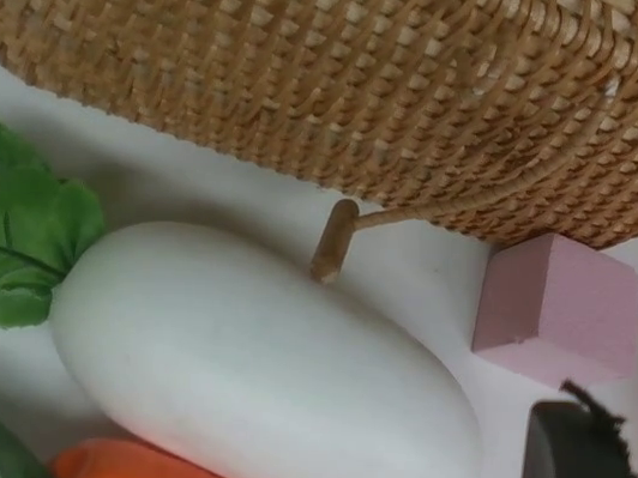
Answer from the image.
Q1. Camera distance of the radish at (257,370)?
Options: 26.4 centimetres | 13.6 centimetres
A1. 26.4 centimetres

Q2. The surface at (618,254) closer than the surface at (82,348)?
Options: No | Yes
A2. No

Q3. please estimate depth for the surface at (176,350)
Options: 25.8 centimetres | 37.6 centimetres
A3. 25.8 centimetres

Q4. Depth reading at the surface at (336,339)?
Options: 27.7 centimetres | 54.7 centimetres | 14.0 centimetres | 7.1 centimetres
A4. 27.7 centimetres

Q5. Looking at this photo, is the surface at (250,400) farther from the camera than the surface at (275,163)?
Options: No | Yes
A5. No

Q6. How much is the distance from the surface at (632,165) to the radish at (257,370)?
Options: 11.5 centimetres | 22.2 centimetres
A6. 11.5 centimetres

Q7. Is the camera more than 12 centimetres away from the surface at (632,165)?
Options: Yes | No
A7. Yes

